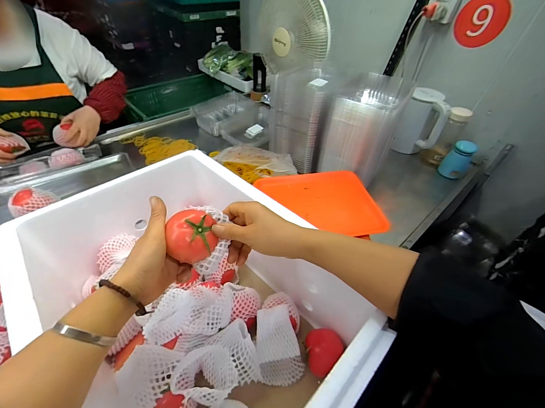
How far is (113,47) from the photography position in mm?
2046

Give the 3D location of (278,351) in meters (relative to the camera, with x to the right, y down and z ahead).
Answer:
(0.009, 0.242, 0.401)

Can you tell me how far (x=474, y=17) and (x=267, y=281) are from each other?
117.1 cm

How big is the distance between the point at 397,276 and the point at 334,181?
468mm

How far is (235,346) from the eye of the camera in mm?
378

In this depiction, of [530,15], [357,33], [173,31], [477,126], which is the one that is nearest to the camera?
[530,15]

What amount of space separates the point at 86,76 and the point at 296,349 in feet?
3.77

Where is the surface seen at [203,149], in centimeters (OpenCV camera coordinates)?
(-33.4, -26.4, 117.4)

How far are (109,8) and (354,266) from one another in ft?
8.35

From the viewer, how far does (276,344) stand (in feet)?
1.33

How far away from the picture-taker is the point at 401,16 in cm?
102.8

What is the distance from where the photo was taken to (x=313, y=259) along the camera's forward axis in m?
0.29

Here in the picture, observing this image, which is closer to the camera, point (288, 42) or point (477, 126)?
point (288, 42)

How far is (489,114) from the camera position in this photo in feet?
3.38

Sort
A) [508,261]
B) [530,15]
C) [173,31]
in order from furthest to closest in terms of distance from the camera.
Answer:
[173,31]
[508,261]
[530,15]

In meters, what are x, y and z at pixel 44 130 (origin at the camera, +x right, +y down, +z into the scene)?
(-0.784, -0.253, 0.839)

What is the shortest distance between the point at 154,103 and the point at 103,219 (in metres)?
1.34

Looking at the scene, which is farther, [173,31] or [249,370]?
[173,31]

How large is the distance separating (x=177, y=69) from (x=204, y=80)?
389 millimetres

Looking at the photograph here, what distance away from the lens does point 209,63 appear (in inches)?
59.60

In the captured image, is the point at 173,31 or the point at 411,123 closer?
the point at 411,123

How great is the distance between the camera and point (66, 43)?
0.82m

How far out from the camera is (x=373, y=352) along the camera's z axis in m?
0.25
